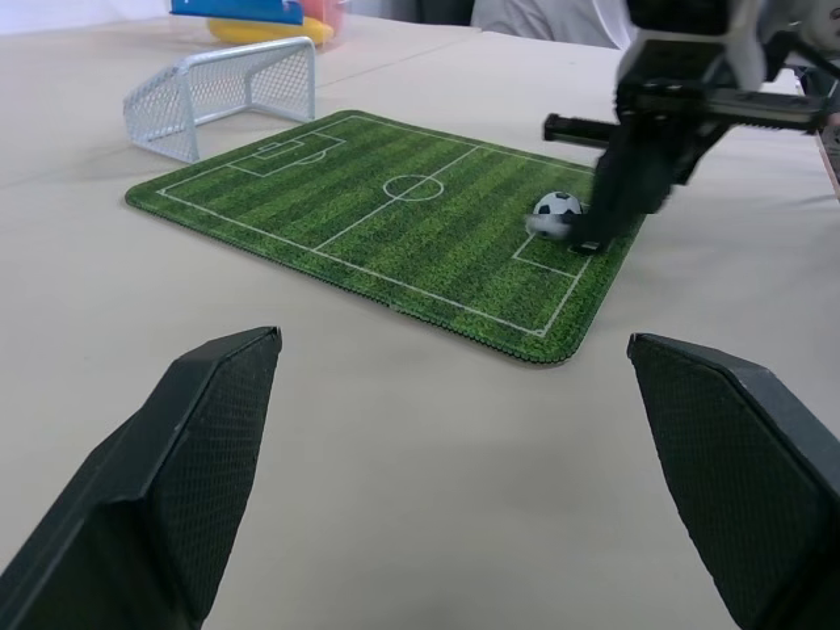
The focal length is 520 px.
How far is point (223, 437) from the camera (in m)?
0.073
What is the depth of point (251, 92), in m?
0.375
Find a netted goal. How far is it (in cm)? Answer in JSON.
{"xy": [223, 91], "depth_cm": 35.0}
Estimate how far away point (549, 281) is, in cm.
21.7
